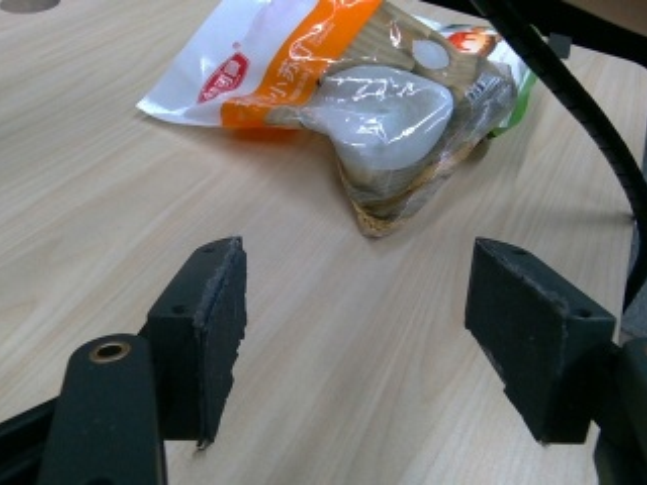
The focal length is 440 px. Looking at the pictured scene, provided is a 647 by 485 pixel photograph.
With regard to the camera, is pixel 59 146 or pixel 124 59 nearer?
pixel 59 146

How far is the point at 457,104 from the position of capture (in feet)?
0.82

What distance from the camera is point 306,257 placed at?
0.23 meters

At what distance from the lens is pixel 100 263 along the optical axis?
0.21m

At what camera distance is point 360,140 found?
0.766ft

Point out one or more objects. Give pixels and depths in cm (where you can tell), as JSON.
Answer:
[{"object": "orange packet", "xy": [326, 71], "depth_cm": 27.6}, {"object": "cable", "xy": [599, 132]}]

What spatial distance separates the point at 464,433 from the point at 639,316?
104.5 cm

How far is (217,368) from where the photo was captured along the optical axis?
0.255 feet

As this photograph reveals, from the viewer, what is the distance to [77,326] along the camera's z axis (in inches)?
7.51

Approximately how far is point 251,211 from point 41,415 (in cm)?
18.6

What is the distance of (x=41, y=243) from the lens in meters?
0.22

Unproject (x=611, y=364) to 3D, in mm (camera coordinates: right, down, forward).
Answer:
(47, 20, 71)

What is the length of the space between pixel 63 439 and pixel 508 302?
0.260ft

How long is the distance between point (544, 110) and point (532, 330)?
0.31 metres

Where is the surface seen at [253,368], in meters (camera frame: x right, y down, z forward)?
(-0.029, 0.053, 0.185)

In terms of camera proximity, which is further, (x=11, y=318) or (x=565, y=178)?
(x=565, y=178)

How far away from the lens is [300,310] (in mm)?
205

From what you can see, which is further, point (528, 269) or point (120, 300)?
point (120, 300)
